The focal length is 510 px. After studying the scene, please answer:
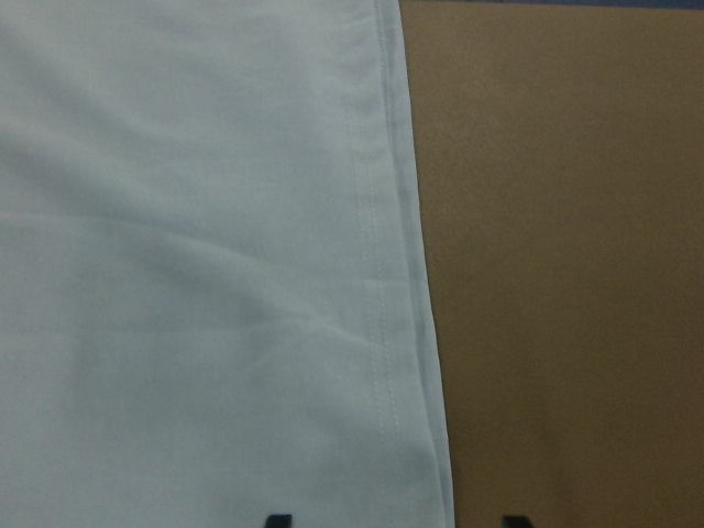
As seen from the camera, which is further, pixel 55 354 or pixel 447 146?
pixel 447 146

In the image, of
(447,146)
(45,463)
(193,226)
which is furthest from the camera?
(447,146)

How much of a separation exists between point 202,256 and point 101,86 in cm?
11.1

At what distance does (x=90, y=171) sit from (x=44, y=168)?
2.2cm

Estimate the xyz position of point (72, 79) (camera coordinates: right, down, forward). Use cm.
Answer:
(-14.3, -9.3, 25.8)

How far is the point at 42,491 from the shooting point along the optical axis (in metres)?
0.189

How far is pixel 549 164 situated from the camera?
0.256 meters

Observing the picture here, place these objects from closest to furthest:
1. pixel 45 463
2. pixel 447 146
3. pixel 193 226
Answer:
1. pixel 45 463
2. pixel 193 226
3. pixel 447 146

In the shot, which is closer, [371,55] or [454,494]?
[454,494]

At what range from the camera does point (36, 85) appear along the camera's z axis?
0.256 m

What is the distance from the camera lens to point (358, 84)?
26.7cm

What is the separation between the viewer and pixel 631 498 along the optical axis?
0.199m

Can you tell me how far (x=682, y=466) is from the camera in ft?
0.669

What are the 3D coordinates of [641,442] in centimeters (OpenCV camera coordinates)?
(11.8, 7.4, 20.7)

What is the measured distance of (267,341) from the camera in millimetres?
214

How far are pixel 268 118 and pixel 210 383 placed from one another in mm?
132

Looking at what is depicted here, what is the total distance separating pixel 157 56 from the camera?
0.268m

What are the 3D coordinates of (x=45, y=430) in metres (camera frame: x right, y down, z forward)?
(-0.120, 0.066, 0.197)

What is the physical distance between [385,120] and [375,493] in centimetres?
17.4

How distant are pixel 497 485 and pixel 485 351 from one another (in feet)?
0.173

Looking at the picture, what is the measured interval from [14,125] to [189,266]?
0.385 feet

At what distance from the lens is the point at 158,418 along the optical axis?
201mm
